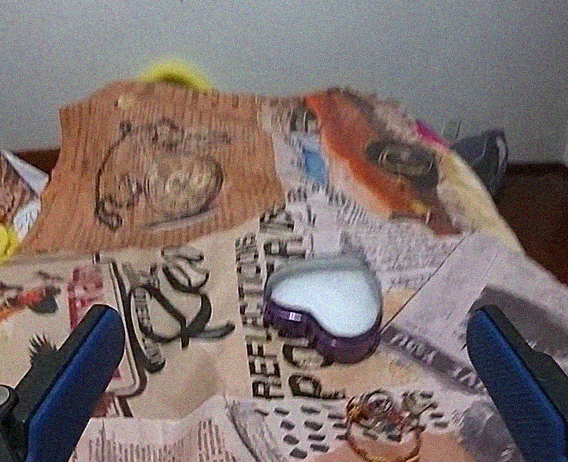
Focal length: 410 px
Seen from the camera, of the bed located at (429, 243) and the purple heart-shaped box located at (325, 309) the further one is the bed.
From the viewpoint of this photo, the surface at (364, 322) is 32 cm away.
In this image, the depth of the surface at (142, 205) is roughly 61 cm.
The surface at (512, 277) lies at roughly 38 cm from the camera.
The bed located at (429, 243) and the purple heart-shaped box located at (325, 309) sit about 17 cm from each other.
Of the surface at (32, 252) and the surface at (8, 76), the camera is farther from the surface at (8, 76).
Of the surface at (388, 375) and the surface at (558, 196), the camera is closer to the surface at (388, 375).
